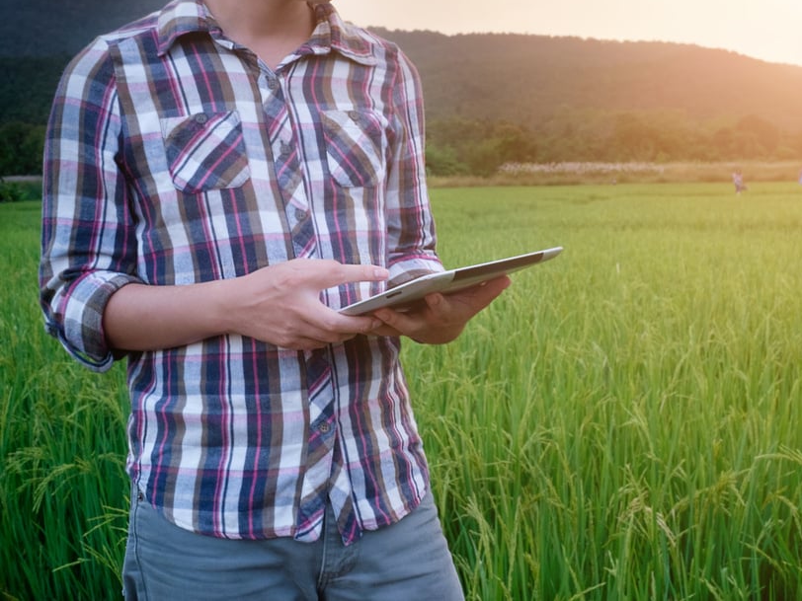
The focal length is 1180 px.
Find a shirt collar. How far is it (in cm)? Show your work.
Location: (316, 44)
Opposite edges: (160, 13), (373, 42)
Size in pixels = √((373 - 160)² + (42 - 13)²) = 215 px
Real size ≈ 24.2 cm
Depth = focal length × real size / size in pixels = 1180 × 24.2 / 215 = 132.8 cm
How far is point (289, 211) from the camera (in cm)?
128.6
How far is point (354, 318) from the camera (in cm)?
116.2
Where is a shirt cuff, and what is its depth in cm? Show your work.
Location: (87, 318)
Opposite edges: (79, 361), (95, 271)
Size in pixels = √((95 - 79)² + (361 - 271)²) = 91 px
Real size ≈ 9.6 cm
Depth = focal length × real size / size in pixels = 1180 × 9.6 / 91 = 124.5 cm
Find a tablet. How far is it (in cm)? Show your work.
Location: (448, 280)
Opposite edges: (340, 312), (561, 249)
Size in pixels = √((561 - 340)² + (312 - 249)²) = 230 px
Real size ≈ 22.2 cm
Depth = focal length × real size / size in pixels = 1180 × 22.2 / 230 = 113.9 cm
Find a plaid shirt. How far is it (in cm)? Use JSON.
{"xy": [233, 212], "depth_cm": 126.6}
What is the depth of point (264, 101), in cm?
129.8
